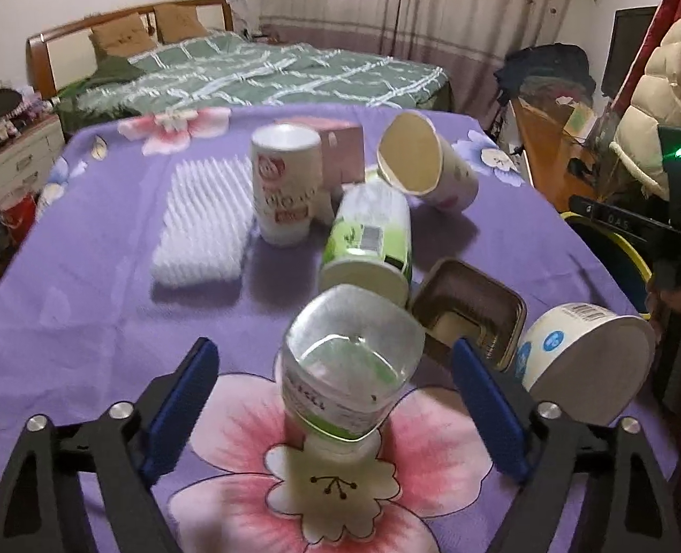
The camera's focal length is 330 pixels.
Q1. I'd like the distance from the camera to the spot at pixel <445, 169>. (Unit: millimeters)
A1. approximately 230 mm

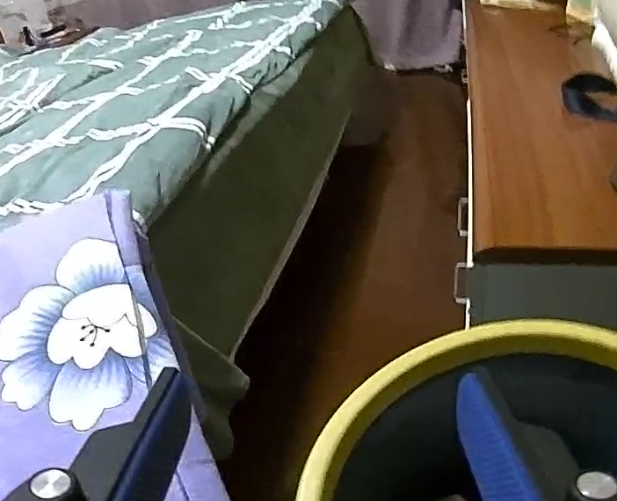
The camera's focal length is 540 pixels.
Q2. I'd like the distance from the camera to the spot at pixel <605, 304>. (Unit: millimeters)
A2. approximately 550 mm

